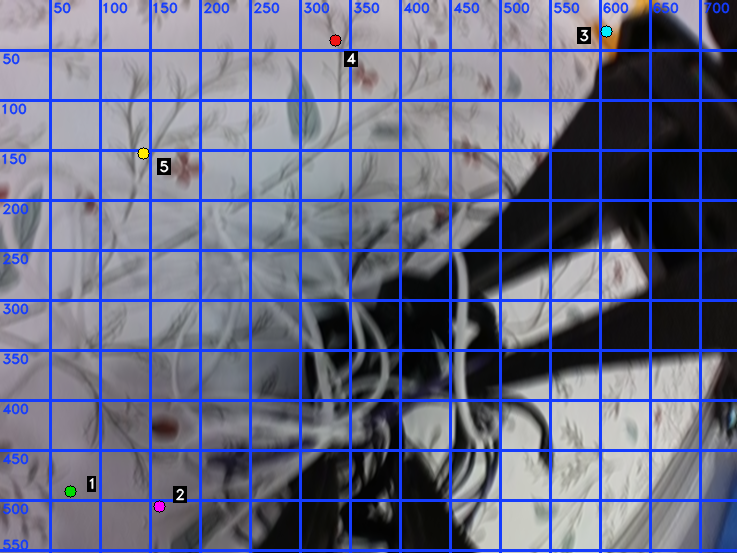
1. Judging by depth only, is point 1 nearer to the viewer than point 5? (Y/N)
Y.
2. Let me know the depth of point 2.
Approx. 3.5 in.
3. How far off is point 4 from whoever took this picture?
Approx. 6.0 in.
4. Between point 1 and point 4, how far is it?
Approx. 7.6 in.
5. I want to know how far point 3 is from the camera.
Approx. 12.8 in.
